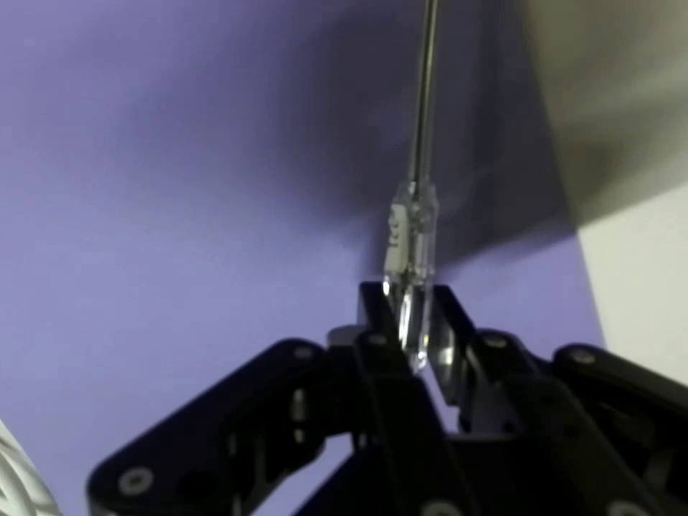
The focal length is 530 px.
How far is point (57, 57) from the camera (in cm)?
16.8
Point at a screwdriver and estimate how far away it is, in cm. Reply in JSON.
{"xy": [413, 206], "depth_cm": 16.4}
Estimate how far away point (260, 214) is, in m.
0.186
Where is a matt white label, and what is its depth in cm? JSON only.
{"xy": [398, 244], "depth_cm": 16.4}
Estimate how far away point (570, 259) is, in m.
0.183
